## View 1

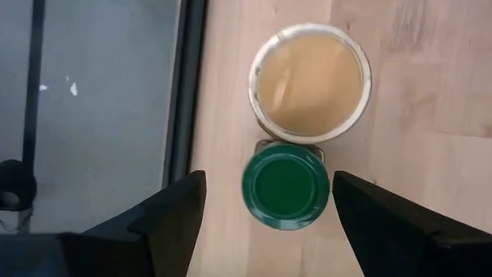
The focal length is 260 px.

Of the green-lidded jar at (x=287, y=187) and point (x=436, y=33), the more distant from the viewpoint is point (x=436, y=33).
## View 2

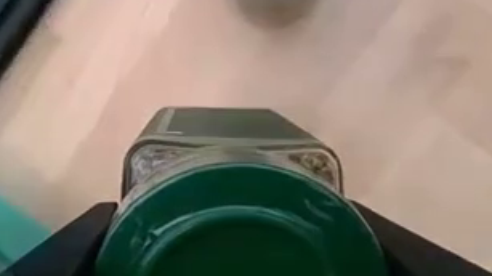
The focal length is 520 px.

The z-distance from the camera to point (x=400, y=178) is 287 mm.
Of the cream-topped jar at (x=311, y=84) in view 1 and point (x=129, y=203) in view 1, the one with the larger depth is point (x=129, y=203) in view 1.
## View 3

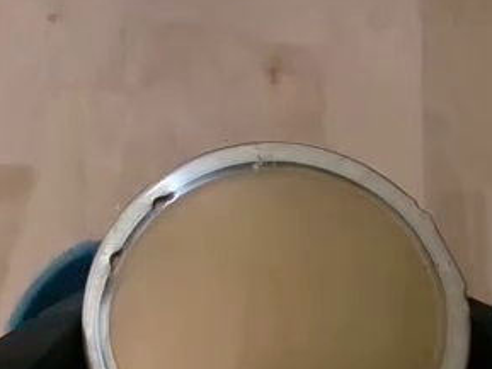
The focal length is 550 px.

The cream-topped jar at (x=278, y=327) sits 84 mm from the camera.
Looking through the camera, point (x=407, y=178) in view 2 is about 287 mm away.
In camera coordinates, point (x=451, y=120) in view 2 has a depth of 286 mm.
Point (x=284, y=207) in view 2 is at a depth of 78 mm.
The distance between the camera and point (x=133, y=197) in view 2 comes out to 79 mm.
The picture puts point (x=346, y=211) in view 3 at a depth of 92 mm.
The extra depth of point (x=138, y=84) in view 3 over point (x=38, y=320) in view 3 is 206 mm.
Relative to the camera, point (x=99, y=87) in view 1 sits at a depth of 259 mm.
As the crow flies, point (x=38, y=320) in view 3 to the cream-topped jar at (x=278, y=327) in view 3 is 37 mm.
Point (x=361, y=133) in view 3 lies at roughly 274 mm from the camera.
